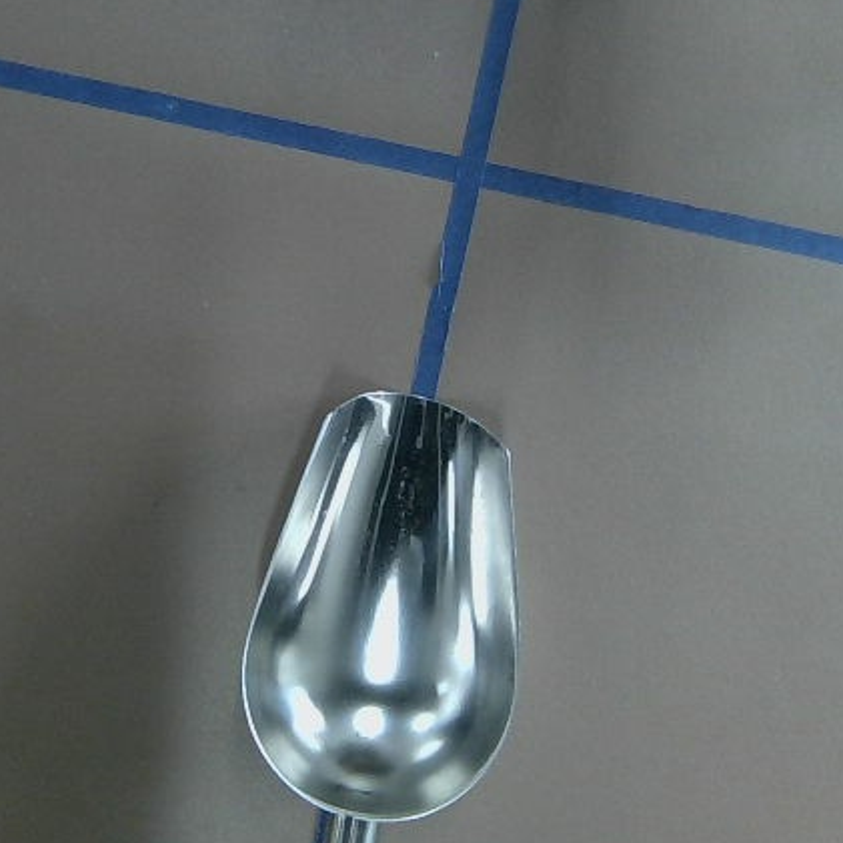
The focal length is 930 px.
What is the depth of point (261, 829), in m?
0.363
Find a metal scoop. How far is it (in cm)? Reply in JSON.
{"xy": [379, 653], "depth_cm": 33.7}
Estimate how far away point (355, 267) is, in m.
0.360
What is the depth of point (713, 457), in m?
0.365
